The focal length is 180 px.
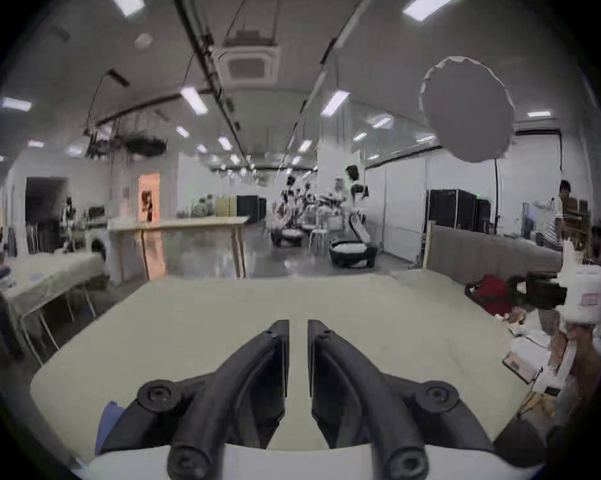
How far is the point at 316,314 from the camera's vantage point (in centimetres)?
72.5

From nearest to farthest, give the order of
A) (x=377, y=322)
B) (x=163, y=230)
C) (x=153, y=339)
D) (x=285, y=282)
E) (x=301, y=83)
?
1. (x=153, y=339)
2. (x=377, y=322)
3. (x=285, y=282)
4. (x=163, y=230)
5. (x=301, y=83)

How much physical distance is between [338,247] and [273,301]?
2016 millimetres

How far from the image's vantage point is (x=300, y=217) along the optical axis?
5.213 m

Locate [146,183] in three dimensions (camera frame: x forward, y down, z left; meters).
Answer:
(5.285, -2.233, 5.974)

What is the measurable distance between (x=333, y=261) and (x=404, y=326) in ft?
7.205

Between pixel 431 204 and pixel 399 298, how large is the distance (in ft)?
13.865

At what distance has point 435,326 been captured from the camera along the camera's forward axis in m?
0.557

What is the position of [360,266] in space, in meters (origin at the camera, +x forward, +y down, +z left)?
(2.656, 0.393, -0.910)

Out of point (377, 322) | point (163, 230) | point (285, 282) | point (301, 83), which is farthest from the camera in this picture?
point (301, 83)

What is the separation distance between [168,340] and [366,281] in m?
1.067

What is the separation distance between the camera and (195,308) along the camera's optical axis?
70.6 cm

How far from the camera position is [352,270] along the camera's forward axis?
2580 millimetres

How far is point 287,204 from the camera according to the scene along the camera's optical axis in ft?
12.653

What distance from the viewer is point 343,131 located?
555.5cm

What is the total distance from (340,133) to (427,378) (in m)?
6.698

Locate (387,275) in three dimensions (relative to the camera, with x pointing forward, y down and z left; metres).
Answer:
(1.160, 0.245, -0.598)

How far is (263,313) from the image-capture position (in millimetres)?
724

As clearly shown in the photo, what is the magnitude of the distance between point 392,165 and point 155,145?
725.9 centimetres

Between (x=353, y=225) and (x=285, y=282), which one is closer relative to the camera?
(x=285, y=282)

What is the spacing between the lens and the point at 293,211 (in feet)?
12.959

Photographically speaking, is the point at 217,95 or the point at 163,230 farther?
the point at 217,95

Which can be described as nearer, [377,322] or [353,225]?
[377,322]
